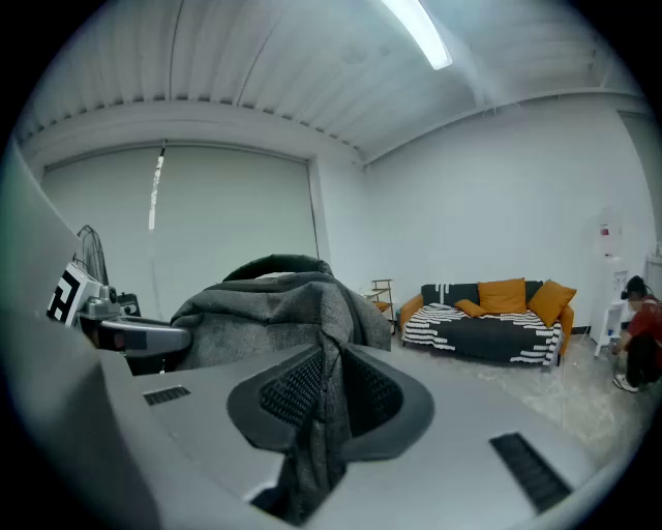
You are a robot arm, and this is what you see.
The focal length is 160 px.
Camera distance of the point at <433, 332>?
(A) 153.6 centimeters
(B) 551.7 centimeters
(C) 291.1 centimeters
(A) 153.6 centimeters
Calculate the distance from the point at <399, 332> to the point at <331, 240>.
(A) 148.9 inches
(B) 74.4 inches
(B) 74.4 inches
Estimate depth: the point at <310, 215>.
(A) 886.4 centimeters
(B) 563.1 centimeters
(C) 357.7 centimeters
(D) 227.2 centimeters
(D) 227.2 centimeters
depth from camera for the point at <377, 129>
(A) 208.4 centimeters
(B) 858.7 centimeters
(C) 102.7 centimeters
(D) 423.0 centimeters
(A) 208.4 centimeters
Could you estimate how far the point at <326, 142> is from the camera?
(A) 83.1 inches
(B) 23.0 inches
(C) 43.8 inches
(A) 83.1 inches
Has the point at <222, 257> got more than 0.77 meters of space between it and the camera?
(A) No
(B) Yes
(B) Yes
